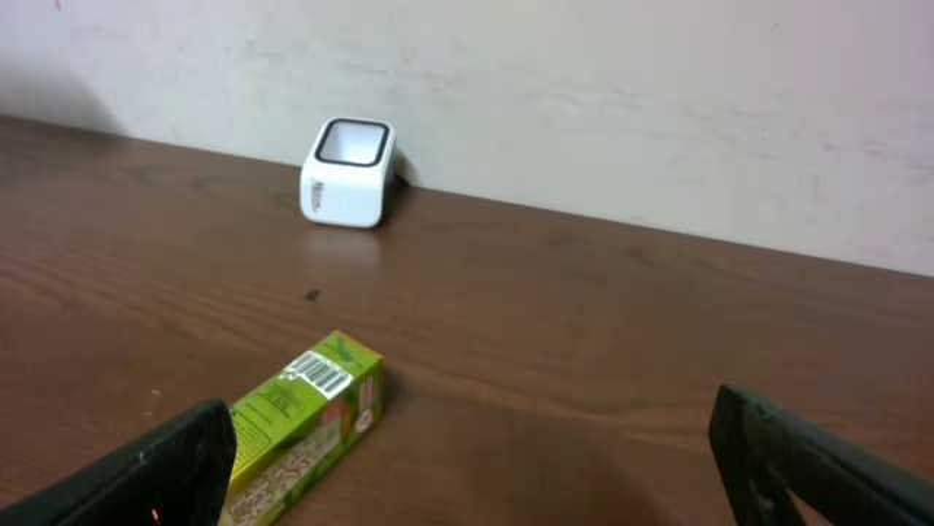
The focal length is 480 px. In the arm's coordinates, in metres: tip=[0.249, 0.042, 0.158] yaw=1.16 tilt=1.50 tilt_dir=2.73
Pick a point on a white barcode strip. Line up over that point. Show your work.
White barcode strip: pixel (313, 367)
Going straight down, the gripper lands: below the picture
Gap right in the picture ~ -0.071 m
Gap up in the picture ~ 0.124 m
Picture right, in the arm's axes = (cos(yaw), sin(yaw)) = (cos(1.16), sin(1.16)) = (0.399, 0.917)
Picture up, in the arm's axes = (-sin(yaw), cos(yaw)) = (-0.917, 0.399)
Move = gap right * picture right + gap up * picture up = -0.071 * (0.399, 0.917) + 0.124 * (-0.917, 0.399) = (-0.142, -0.016) m
Target = tip + move = (0.249, 0.042) + (-0.142, -0.016) = (0.107, 0.026) m
Length of the move = sqrt((-0.142)**2 + (-0.016)**2) = 0.143 m
Lined up to begin with (within 0.02 m)? 0.143 >= 0.02, so no
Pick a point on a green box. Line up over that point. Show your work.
Green box: pixel (307, 415)
Going straight down, the gripper lands: below the picture
Gap right in the picture ~ -0.065 m
Gap up in the picture ~ 0.092 m
Picture right, in the arm's axes = (cos(yaw), sin(yaw)) = (cos(1.16), sin(1.16)) = (0.399, 0.917)
Picture up, in the arm's axes = (-sin(yaw), cos(yaw)) = (-0.917, 0.399)
Move = gap right * picture right + gap up * picture up = -0.065 * (0.399, 0.917) + 0.092 * (-0.917, 0.399) = (-0.110, -0.023) m
Target = tip + move = (0.249, 0.042) + (-0.110, -0.023) = (0.139, 0.019) m
Length of the move = sqrt((-0.110)**2 + (-0.023)**2) = 0.112 m
Lined up to begin with (within 0.02 m)? 0.112 >= 0.02, so no
